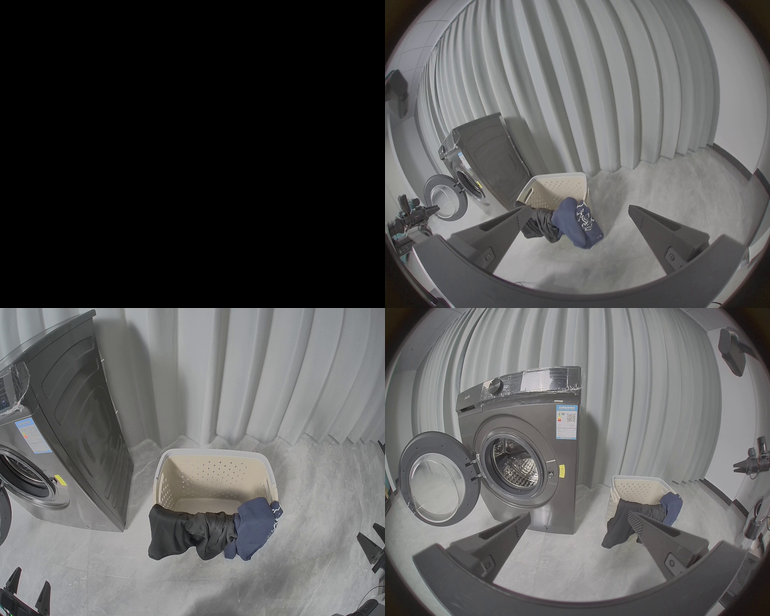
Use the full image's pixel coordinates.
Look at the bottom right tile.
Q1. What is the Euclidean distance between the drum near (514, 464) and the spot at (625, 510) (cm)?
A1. around 76.2 centimetres

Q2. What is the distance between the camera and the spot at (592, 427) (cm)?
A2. around 84.1 centimetres

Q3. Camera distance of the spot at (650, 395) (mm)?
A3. around 706 millimetres

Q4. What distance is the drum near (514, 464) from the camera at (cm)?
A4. around 70.6 centimetres

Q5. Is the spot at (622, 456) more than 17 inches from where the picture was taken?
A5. yes

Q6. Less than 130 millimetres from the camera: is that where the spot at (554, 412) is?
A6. no

